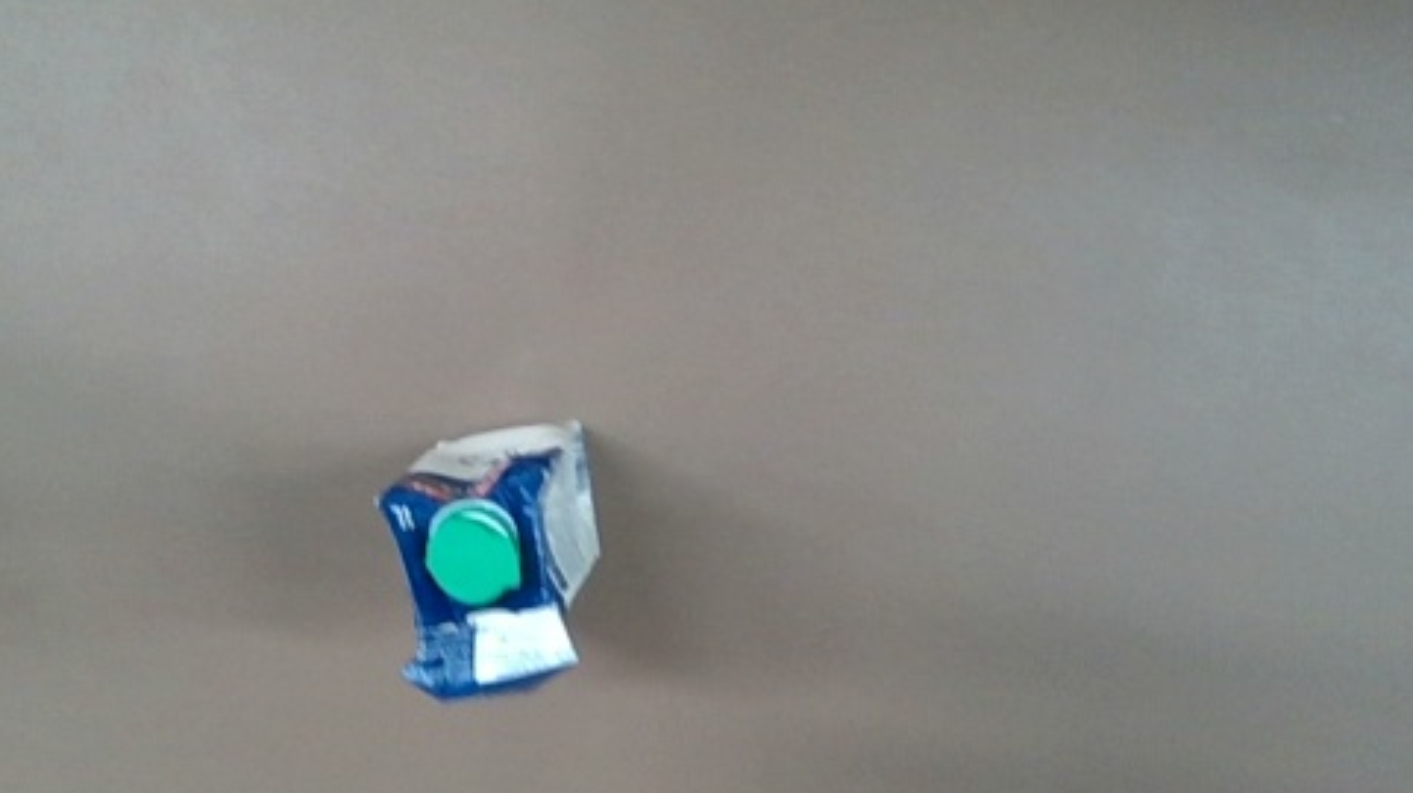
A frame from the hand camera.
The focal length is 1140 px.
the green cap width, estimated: 0.03 m
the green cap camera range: 0.40 m
